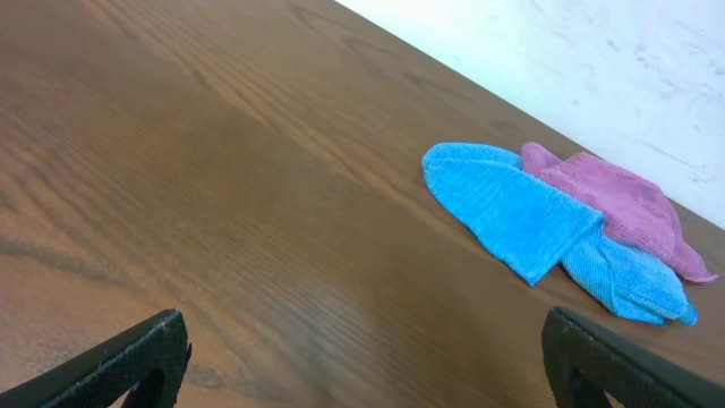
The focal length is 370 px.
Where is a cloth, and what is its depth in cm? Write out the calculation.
Position in the image: (535, 227)
Opposite edges: (426, 154), (668, 318)
Span in pixels = sqrt((668 - 426)^2 + (318 - 154)^2) = 292 px
True span: about 26.7 cm
Depth = focal length * true span / span in pixels = 370 * 26.7 / 292 = 33.8 cm
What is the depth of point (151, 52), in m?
0.348
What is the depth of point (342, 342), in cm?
23.1
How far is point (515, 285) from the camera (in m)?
0.317
